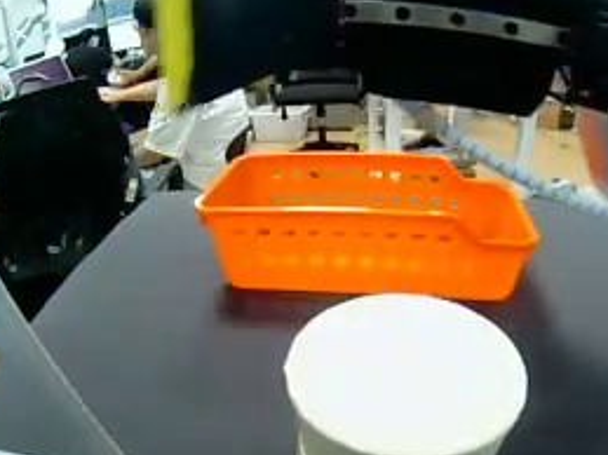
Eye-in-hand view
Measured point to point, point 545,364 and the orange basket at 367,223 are 17.9 cm apart.
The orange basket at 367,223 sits 39.6 cm from the camera.
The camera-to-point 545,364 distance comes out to 34.2 cm.
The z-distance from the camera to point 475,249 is 39.1 cm.
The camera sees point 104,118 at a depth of 99.3 cm.
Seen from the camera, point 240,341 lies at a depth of 39.1 cm.
